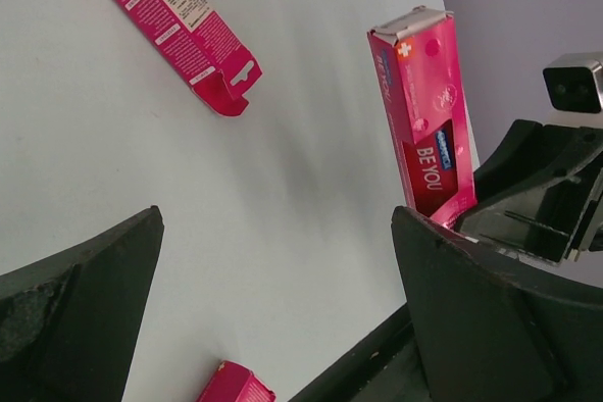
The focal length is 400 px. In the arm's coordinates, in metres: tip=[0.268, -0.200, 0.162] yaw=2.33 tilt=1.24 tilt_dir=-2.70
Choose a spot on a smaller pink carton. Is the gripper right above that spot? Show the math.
Smaller pink carton: at (234, 391)
Where the gripper would land: (119, 238)
Gap right in the picture ≈ 0.076 m
Gap up in the picture ≈ -0.101 m
Picture right, in the arm's axes = (cos(yaw), sin(yaw)) = (cos(2.33), sin(2.33)) = (-0.688, 0.725)
Picture up, in the arm's axes = (-sin(yaw), cos(yaw)) = (-0.725, -0.688)
Move = gap right × picture right + gap up × picture up = 0.076 × (-0.688, 0.725) + (-0.101) × (-0.725, -0.688) = (0.021, 0.125) m
Target = tip + move = (0.268, -0.200) + (0.021, 0.125) = (0.289, -0.075) m
Length of the move = √(0.021² + 0.125²) = 0.127 m
Lined up (within 0.02 m)? 0.127 ≥ 0.02, so no
